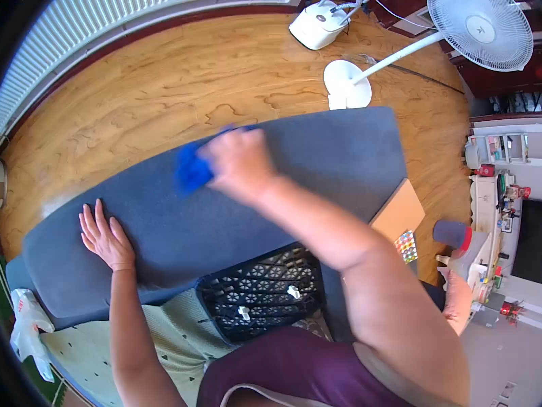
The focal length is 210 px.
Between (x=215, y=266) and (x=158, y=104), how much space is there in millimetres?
892

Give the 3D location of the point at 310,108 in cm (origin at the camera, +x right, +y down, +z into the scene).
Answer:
(21.3, -53.7, 107.0)

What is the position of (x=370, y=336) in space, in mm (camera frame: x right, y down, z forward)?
(105, 147, 175)

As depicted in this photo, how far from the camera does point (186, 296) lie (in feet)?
1.78

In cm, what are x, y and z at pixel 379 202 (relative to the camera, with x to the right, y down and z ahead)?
(26.0, -0.3, 45.2)

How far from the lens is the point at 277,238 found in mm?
416

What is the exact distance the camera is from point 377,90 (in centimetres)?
124.7

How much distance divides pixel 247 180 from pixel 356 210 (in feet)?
0.83

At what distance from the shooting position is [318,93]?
1.09 metres

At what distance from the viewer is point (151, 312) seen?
50.0 centimetres

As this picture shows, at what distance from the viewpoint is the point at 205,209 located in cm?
35.5

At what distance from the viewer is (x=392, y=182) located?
1.517ft

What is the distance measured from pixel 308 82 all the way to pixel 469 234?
2219 mm

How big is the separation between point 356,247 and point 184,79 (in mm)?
1108

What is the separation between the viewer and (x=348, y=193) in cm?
42.9

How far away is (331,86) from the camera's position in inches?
43.51

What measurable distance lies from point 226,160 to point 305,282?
1.636 feet

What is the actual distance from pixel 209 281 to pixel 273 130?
0.42 meters
